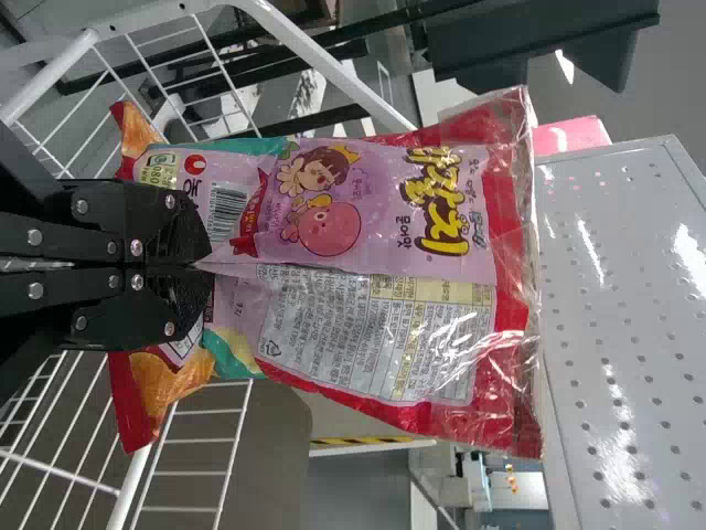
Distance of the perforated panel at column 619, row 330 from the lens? I'd say 13 inches.
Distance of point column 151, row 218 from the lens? I'd say 6 inches.
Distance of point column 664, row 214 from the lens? I'd say 16 inches.
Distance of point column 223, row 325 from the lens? I'd say 7 inches.
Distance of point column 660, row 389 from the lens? I'd say 12 inches.
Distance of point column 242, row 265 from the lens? I'd say 7 inches.
